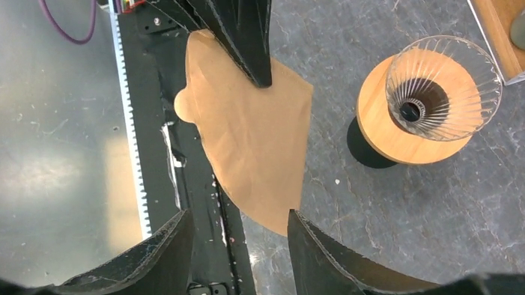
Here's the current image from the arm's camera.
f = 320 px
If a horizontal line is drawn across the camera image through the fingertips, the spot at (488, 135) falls above it.
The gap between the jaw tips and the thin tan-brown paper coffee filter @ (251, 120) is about 7 centimeters.
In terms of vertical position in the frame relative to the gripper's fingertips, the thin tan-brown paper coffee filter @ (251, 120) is further up.
